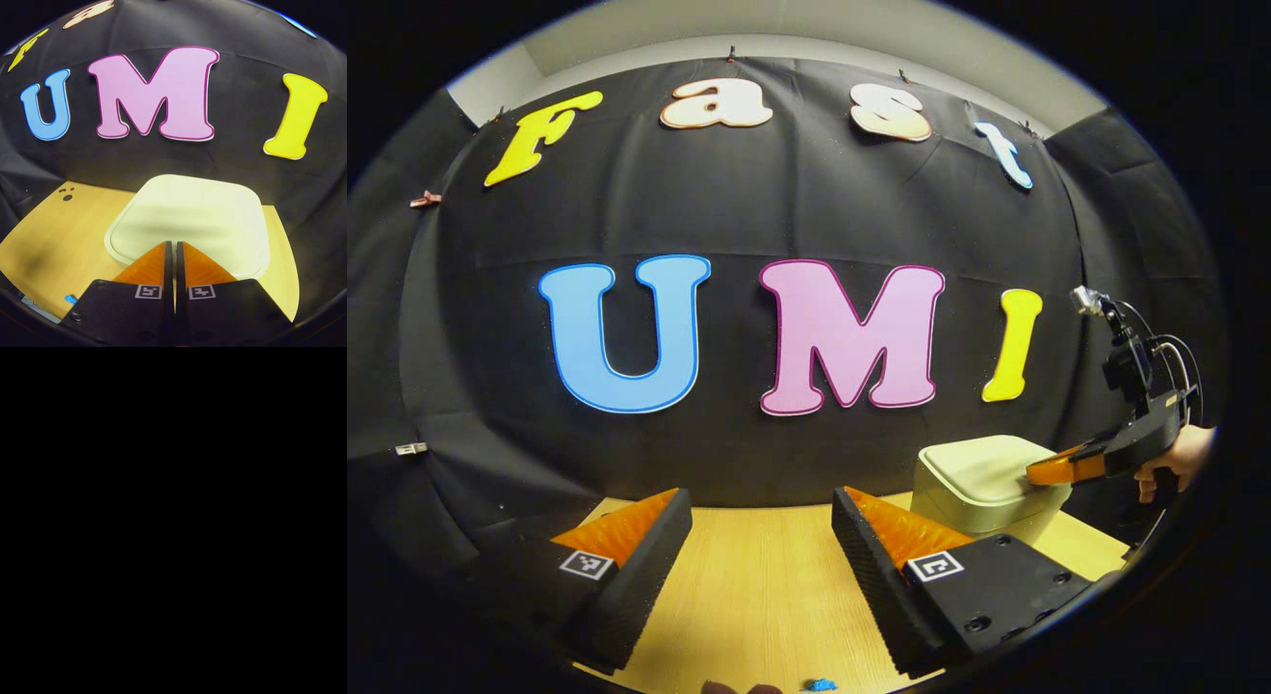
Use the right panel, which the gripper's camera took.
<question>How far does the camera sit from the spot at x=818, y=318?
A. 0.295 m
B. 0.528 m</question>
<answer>B</answer>
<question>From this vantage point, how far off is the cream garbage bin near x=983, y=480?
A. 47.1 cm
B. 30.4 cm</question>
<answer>B</answer>
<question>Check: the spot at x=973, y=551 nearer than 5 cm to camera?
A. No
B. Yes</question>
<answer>A</answer>
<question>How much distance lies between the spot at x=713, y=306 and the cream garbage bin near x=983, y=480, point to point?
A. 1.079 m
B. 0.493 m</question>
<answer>B</answer>
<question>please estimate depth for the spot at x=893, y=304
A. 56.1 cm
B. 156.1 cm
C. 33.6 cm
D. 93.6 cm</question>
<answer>A</answer>
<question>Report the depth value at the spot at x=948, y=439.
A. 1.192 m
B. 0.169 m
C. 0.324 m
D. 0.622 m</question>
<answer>D</answer>
